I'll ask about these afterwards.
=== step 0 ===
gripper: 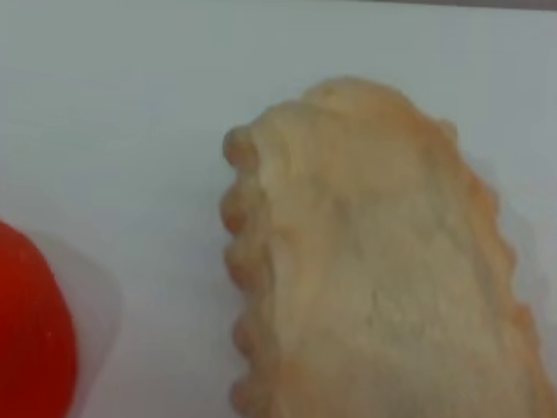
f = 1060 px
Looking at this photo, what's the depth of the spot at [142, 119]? around 32.2 centimetres
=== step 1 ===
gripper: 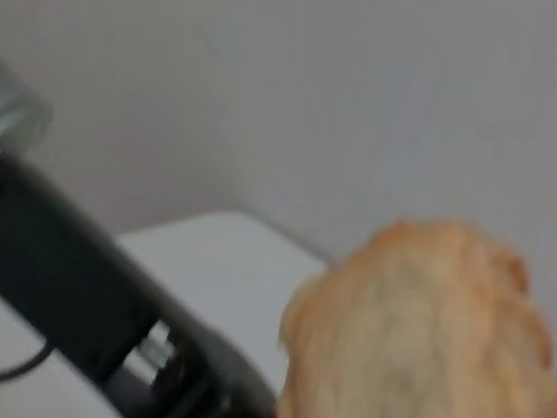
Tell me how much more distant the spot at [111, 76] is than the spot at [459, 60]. around 34.9 centimetres
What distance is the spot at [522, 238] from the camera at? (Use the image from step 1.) around 56.6 centimetres
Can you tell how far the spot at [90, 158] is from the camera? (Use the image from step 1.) around 99.5 centimetres
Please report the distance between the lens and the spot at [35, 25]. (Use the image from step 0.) around 35.9 centimetres
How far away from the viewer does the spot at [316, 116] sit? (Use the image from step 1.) around 70.1 centimetres
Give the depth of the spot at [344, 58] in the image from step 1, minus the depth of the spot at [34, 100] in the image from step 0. 32.3 centimetres
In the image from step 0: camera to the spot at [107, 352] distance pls around 27.9 centimetres
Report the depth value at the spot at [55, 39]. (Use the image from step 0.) around 35.2 centimetres
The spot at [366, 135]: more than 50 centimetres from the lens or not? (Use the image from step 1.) yep
